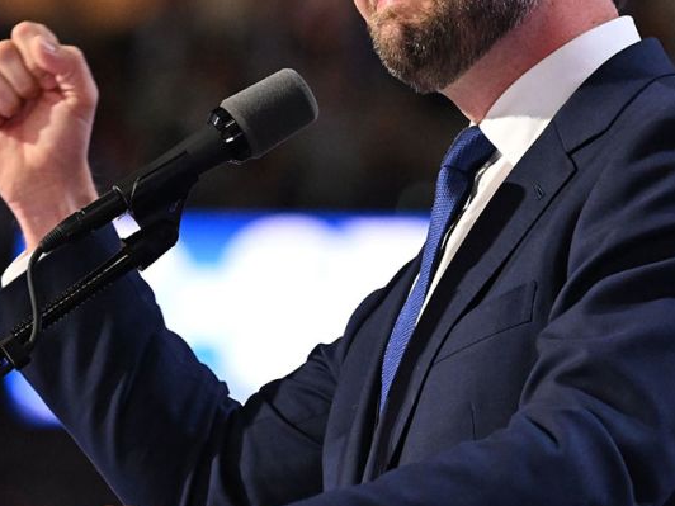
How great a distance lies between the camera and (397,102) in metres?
13.7

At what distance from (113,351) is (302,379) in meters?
0.26

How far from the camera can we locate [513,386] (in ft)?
9.64

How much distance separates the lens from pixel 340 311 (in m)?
12.1

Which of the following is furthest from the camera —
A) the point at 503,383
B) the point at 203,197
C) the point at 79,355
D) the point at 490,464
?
the point at 203,197

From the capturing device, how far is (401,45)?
133 inches

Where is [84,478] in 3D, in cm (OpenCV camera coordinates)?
(-77, 69, 1295)

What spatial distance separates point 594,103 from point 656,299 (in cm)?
50

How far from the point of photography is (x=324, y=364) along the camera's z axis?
3702mm

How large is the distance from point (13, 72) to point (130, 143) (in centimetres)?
1074

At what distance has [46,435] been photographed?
12.7 m

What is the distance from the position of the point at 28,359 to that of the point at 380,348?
32cm

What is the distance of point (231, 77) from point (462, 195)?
36.6ft

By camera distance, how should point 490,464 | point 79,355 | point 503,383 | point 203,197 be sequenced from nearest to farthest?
point 490,464, point 503,383, point 79,355, point 203,197

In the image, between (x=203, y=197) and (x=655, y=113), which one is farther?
(x=203, y=197)

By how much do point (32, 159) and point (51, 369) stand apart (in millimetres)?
176

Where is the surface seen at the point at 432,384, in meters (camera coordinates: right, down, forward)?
(0.07, 0.09, 3.05)

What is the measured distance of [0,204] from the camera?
13.3 m

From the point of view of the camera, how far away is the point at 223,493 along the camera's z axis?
3.53m

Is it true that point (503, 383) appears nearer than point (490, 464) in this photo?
No

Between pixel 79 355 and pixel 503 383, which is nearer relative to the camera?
pixel 503 383

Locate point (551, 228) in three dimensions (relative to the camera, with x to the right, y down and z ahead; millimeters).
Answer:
(153, -17, 3035)

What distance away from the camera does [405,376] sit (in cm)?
313
